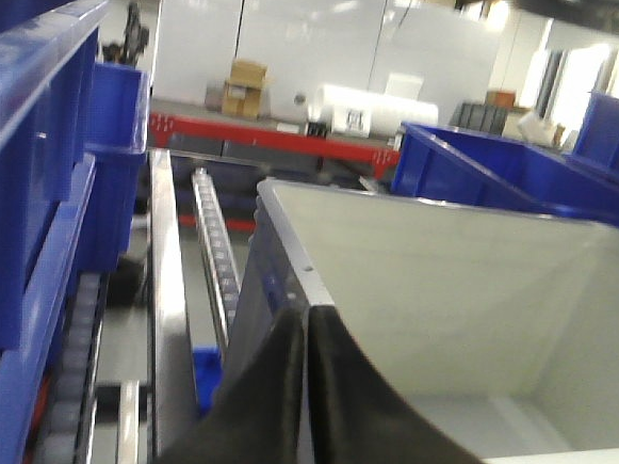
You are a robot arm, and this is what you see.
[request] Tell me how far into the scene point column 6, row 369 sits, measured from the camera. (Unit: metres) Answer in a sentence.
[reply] The camera is separated from point column 6, row 369 by 0.252 metres.
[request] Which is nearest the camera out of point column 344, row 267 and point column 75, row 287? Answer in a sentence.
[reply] When point column 344, row 267 and point column 75, row 287 are compared by distance to the camera, the closer is point column 344, row 267.
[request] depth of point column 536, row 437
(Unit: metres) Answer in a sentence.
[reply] Along the camera's viewing axis, point column 536, row 437 is 0.522 metres out.
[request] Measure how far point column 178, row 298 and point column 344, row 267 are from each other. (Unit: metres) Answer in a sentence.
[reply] Point column 178, row 298 and point column 344, row 267 are 0.220 metres apart.
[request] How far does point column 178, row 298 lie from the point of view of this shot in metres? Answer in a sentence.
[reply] Point column 178, row 298 is at a depth of 0.584 metres.
